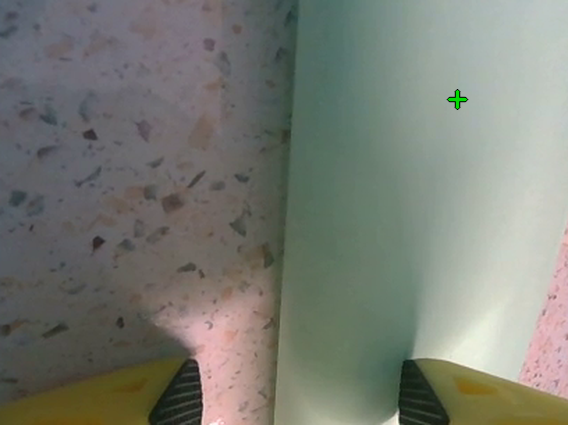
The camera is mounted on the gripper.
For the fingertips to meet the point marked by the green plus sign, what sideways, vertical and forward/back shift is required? 2.7 centimeters right, 4.4 centimeters up, 2.1 centimeters forward
